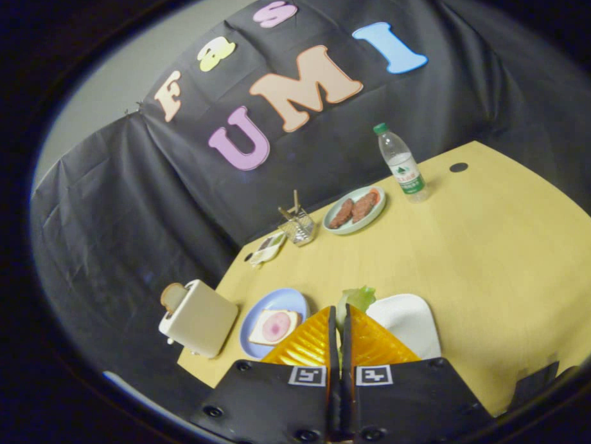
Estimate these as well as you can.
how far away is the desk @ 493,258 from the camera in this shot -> about 21.1 centimetres
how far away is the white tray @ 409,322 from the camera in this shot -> about 23.5 centimetres
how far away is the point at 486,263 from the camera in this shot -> about 21.5 centimetres
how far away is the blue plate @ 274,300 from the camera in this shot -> about 49.1 centimetres
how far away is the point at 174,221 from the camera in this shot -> about 111.2 centimetres
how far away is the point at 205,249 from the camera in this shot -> about 120.9 centimetres
